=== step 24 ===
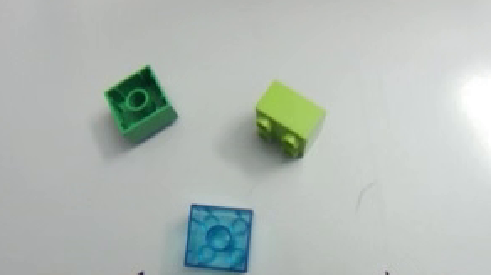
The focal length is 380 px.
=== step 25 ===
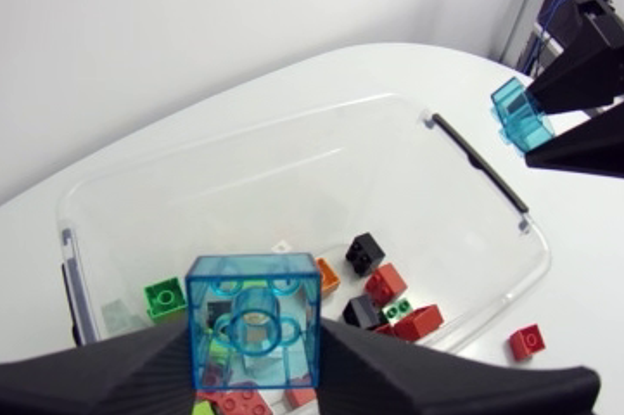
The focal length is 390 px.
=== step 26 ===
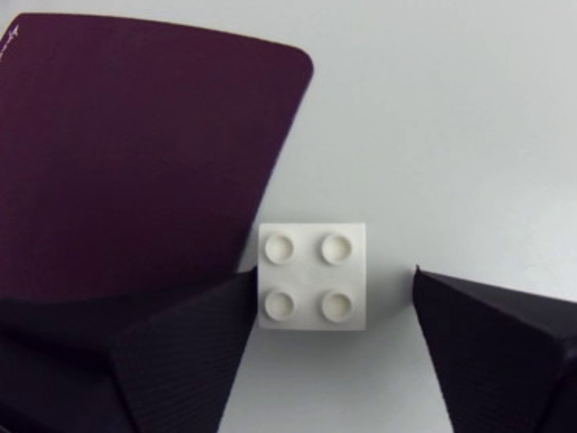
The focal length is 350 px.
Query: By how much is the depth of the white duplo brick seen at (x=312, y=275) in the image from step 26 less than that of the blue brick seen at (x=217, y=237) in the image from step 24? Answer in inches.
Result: 3 inches
